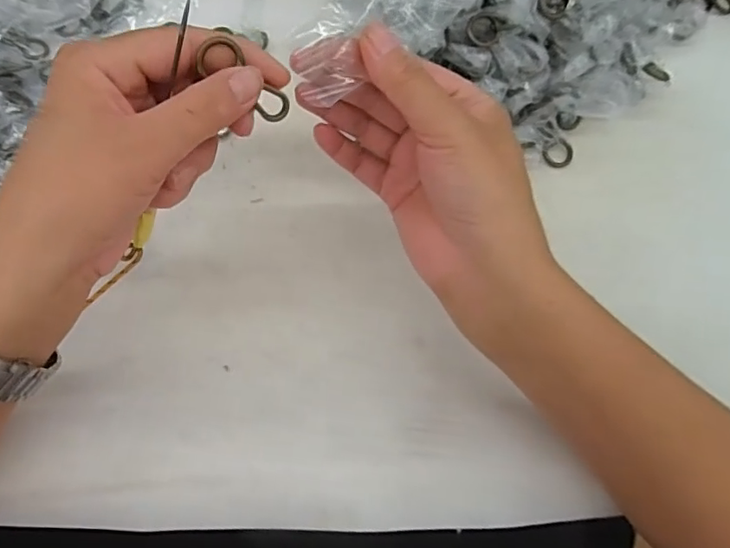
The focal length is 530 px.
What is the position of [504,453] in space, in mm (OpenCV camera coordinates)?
(76, 103, 332)

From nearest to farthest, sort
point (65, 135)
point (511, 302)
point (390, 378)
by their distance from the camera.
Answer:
point (65, 135) < point (511, 302) < point (390, 378)

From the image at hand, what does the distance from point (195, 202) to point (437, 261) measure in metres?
0.18

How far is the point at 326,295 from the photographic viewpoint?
13.86 inches

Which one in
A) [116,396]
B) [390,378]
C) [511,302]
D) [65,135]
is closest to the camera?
[65,135]

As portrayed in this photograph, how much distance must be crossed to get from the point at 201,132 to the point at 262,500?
0.677 feet

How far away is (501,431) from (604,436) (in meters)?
0.06

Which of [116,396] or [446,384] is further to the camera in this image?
[446,384]

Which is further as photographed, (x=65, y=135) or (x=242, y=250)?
(x=242, y=250)

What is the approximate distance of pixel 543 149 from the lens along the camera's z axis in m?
0.41

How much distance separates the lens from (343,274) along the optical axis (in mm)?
359

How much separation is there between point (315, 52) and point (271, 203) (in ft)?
0.40

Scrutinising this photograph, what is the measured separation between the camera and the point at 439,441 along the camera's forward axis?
33.3 centimetres

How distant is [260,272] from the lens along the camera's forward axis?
0.35 m

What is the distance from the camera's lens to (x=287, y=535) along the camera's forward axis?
1.600ft

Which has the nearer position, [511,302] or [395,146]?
[511,302]

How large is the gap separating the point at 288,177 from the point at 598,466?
251mm

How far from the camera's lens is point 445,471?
1.077ft

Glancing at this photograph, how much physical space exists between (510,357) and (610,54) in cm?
23.0

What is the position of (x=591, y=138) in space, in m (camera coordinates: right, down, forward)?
(0.158, -0.099, 0.422)

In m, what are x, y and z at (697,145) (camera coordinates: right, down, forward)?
(0.236, -0.096, 0.445)

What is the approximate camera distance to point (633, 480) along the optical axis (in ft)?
0.98

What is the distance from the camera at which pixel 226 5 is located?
16.37 inches
